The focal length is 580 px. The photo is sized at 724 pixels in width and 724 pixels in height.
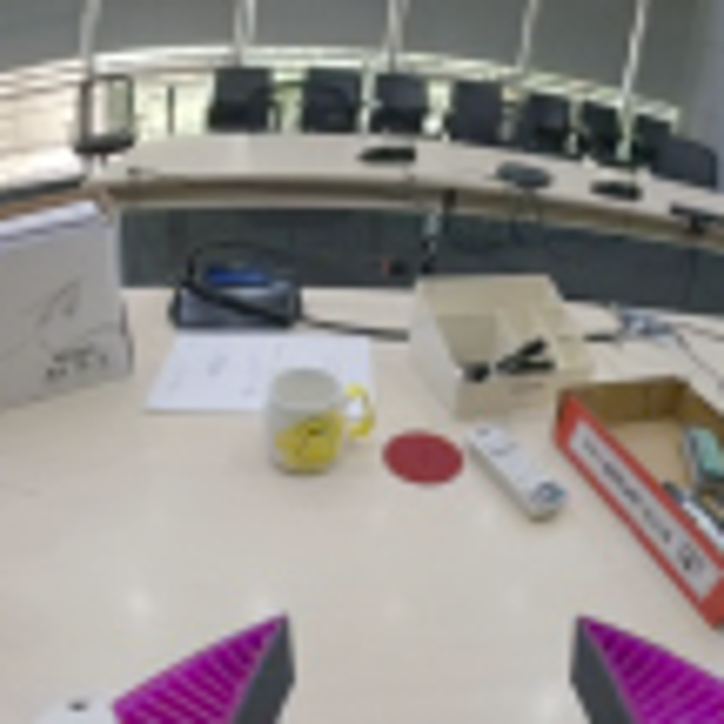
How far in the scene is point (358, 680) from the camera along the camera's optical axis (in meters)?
0.42

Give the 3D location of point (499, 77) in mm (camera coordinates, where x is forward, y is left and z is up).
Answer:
(5328, -1296, 2919)

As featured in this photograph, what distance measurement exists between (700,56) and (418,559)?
4978mm

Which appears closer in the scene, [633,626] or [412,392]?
[633,626]

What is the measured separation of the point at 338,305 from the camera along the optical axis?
1.01 m

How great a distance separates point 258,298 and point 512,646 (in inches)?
25.89

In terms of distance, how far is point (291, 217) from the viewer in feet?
8.02

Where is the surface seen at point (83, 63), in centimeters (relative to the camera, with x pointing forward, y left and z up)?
(426.6, 256.2, 267.2)

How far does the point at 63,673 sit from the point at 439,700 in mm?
314

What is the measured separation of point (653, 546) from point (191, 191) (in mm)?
1866

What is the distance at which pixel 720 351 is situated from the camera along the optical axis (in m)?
0.99

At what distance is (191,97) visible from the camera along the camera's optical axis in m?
4.72

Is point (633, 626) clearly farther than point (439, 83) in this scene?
No

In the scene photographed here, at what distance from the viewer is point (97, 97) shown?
4.47 meters

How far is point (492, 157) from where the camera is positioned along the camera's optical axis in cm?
256.3

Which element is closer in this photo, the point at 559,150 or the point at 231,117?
the point at 231,117

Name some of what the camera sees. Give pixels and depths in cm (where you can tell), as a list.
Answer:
- large white box [10, 311]: 63.1 cm
- red cap [425, 459]: 66.5 cm
- open cardboard box [700, 499]
- tabletop [358, 566]: 52.4 cm

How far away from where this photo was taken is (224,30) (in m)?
4.49
